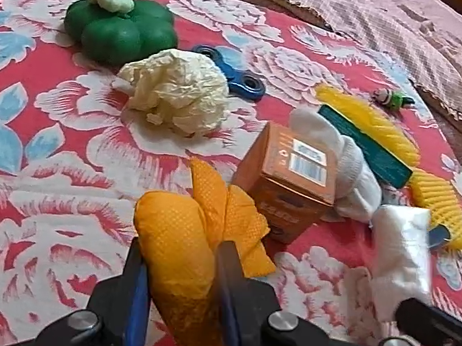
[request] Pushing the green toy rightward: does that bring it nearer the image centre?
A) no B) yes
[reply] B) yes
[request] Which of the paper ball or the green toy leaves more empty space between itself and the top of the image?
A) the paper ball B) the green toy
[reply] A) the paper ball
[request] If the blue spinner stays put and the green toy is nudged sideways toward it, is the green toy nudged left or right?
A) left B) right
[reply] B) right
